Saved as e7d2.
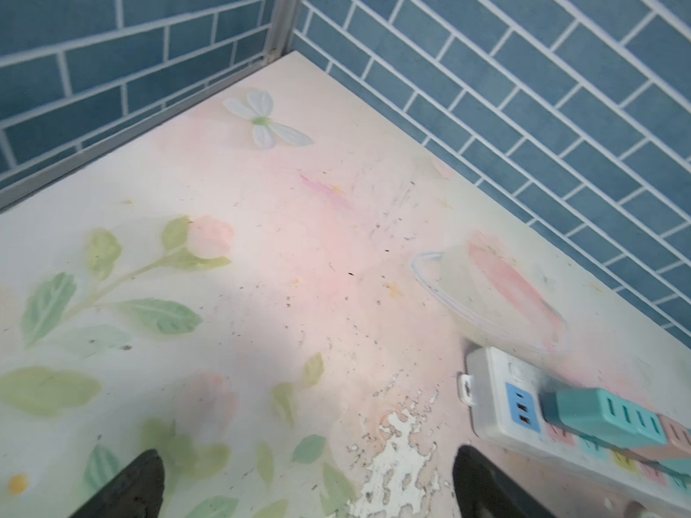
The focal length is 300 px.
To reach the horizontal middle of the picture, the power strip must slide left.
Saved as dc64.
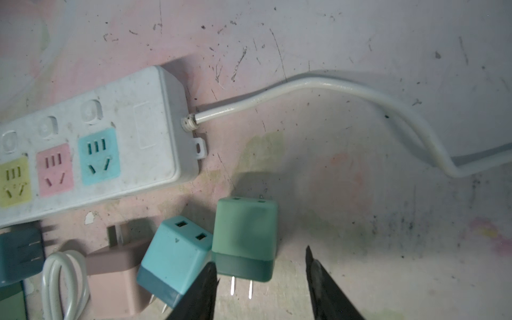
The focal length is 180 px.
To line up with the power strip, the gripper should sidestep left.
